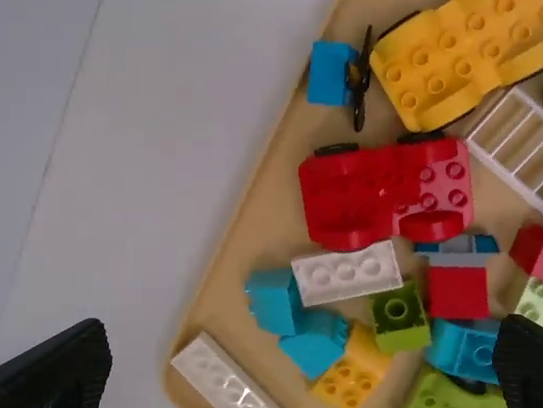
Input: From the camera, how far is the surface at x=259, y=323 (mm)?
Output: approx. 263 millimeters
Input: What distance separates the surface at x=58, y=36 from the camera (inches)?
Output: approx. 10.9 inches
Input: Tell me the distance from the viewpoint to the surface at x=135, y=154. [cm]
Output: approx. 28.6 centimeters
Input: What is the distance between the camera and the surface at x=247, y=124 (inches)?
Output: approx. 10.4 inches
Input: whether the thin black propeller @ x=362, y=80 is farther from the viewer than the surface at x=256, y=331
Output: no
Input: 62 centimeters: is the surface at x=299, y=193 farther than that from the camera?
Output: no
